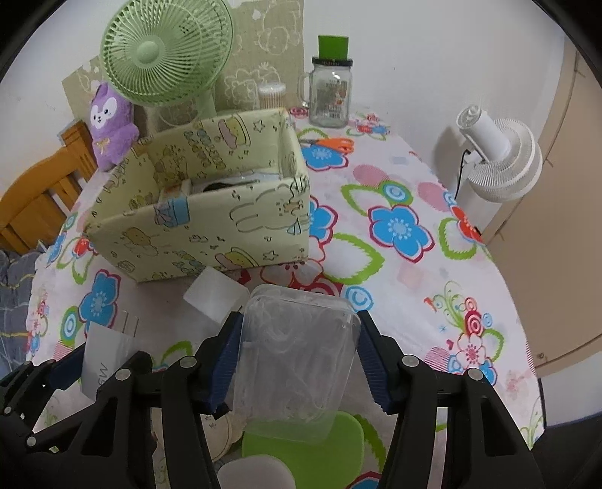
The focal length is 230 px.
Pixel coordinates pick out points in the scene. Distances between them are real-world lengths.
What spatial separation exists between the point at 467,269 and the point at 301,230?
0.20m

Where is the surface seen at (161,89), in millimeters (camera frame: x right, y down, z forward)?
(-193, -236, 216)

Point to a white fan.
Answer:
(496, 154)

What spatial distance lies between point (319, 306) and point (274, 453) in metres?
0.12

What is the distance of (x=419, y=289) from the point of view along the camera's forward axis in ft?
0.67

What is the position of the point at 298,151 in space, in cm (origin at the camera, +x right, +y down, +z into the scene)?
(0.0, -8.3, 16.8)

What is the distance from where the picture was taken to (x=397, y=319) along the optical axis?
18.9cm

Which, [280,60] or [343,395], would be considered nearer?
[343,395]

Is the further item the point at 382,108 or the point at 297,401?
the point at 382,108

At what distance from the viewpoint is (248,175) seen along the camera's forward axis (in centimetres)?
28.5

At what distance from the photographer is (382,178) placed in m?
0.30

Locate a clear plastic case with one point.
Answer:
(297,357)

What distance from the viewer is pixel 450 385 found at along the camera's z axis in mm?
61

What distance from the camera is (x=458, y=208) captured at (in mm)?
271

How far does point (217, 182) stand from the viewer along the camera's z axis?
0.28 meters

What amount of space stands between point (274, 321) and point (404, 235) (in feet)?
0.63

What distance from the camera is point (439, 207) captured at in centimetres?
27.0

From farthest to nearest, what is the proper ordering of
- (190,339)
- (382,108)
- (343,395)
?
(382,108) → (190,339) → (343,395)

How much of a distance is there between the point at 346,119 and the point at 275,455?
491 millimetres
